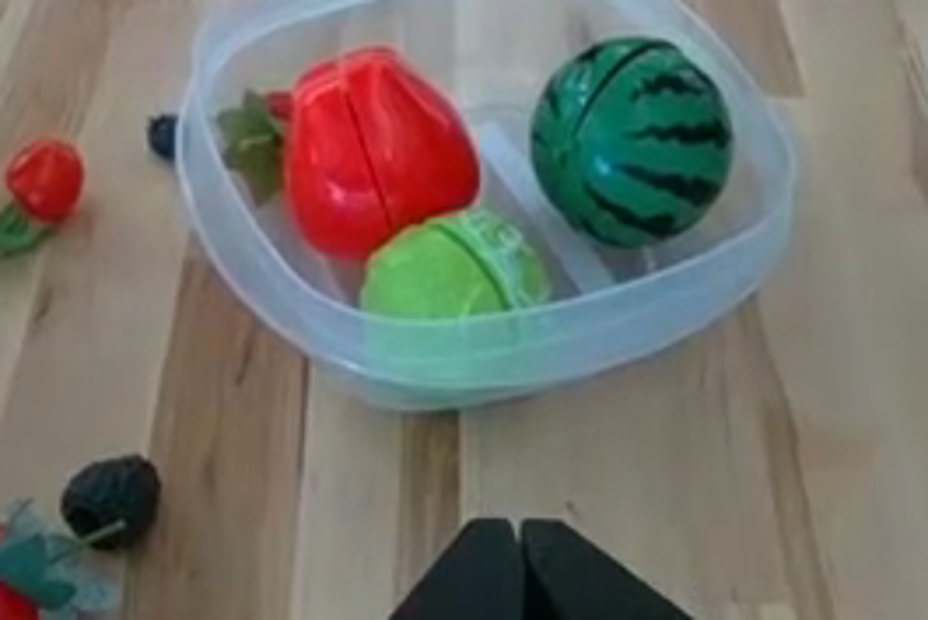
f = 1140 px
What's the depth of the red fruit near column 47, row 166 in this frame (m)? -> Approximately 0.364 meters.
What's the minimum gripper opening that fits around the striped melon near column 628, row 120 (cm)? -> Approximately 6.0 centimeters.
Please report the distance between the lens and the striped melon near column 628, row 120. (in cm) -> Approximately 31.9 centimeters.
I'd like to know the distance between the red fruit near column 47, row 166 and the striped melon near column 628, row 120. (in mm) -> Approximately 185 millimeters.
